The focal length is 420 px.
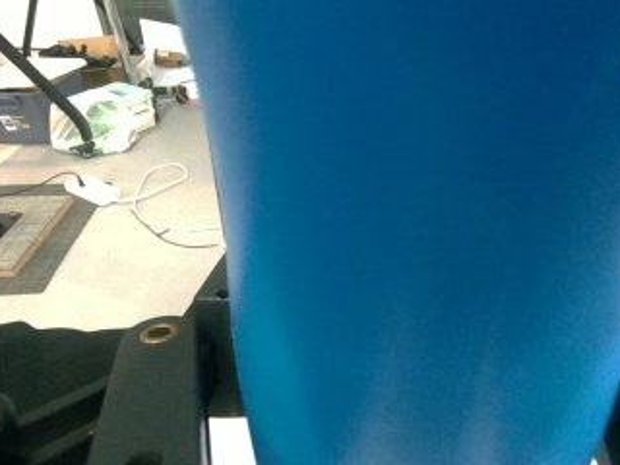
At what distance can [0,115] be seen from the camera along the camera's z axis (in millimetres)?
2776

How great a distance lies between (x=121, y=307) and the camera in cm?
145.2

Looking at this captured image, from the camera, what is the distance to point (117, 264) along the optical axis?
5.393 ft

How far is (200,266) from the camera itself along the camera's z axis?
5.160ft

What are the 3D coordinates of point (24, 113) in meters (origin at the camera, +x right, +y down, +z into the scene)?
(-1.741, -0.731, 2.706)

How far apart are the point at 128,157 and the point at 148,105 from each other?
0.593m

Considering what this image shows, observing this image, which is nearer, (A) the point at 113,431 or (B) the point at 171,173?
(A) the point at 113,431

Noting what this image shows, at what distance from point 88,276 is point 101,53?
2400mm

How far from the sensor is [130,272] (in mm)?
1598

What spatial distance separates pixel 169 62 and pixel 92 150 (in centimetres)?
112.1

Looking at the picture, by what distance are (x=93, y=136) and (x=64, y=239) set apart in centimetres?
105.8

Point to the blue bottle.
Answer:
(436, 223)

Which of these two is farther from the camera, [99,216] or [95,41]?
[95,41]

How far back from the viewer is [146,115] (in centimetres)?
286.5

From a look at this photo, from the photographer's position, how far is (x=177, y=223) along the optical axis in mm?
1827

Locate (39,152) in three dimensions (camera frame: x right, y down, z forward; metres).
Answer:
(-1.636, -0.490, 2.683)

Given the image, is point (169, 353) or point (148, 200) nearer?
point (169, 353)

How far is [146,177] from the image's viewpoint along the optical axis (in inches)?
87.91
